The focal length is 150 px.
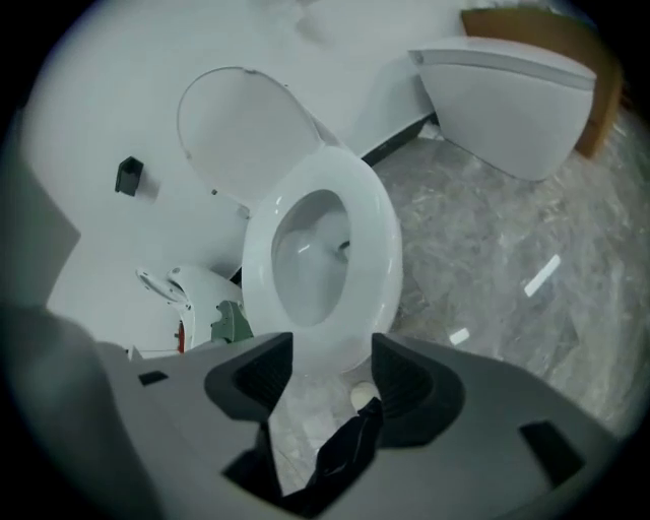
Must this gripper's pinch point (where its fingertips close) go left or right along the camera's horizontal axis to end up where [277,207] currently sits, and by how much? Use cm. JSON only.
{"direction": "left", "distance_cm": 13.3}

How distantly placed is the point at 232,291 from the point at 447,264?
47.19 inches

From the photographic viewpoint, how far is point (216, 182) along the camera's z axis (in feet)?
1.29

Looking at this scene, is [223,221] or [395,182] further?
[223,221]

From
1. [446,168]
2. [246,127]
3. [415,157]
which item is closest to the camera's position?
[246,127]

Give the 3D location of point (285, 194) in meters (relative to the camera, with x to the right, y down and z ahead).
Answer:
(-0.117, -0.174, 0.387)

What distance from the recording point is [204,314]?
2.302 ft

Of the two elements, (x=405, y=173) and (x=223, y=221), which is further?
(x=223, y=221)

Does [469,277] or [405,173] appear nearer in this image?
[469,277]

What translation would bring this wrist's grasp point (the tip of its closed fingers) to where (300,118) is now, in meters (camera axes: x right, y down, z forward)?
(-0.070, -0.424, 0.210)

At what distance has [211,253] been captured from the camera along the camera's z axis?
103.2 cm

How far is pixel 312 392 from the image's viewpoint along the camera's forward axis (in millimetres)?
553

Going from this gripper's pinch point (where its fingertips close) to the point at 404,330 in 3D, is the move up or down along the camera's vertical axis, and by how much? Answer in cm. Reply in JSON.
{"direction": "down", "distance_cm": 19.1}

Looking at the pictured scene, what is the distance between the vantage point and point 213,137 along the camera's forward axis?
306 millimetres

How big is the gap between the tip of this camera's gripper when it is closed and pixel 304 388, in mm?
735

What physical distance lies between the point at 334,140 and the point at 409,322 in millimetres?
616

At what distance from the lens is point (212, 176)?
0.38m

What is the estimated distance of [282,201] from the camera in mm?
389

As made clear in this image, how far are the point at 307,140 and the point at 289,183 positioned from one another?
0.433 ft

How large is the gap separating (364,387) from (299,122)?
2.782ft

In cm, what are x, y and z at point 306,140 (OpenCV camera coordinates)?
(-6.4, -32.8, 36.0)

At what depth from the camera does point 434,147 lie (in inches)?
24.98

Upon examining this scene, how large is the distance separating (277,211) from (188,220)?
86.4 cm

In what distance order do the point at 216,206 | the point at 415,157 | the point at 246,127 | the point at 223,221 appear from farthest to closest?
the point at 223,221 > the point at 216,206 > the point at 415,157 > the point at 246,127

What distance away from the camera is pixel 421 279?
492mm

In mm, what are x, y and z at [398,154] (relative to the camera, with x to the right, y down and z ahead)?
(414, -623, 768)

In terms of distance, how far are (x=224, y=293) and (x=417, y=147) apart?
4.899ft
